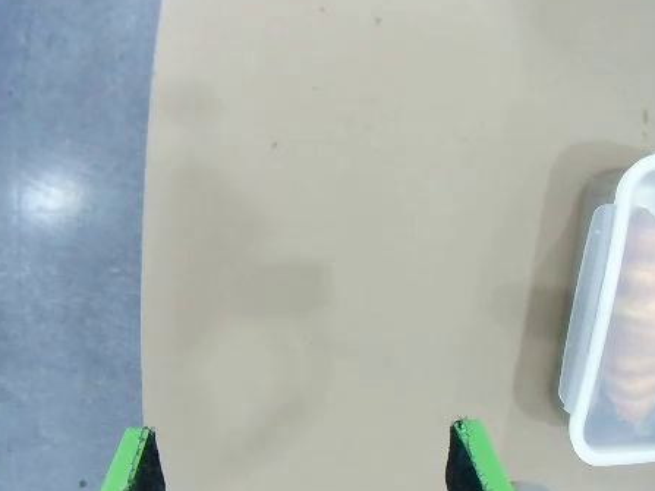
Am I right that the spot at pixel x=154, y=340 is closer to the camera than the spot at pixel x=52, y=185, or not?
Yes
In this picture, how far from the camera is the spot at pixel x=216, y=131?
About 0.300 m
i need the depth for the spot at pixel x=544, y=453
About 0.344 m
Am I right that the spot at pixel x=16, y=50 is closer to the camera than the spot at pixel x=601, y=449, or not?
No
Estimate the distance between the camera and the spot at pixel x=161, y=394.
About 0.323 m
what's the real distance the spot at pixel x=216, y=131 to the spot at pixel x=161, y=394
About 0.169 m
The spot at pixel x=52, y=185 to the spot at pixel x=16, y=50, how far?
About 0.349 m
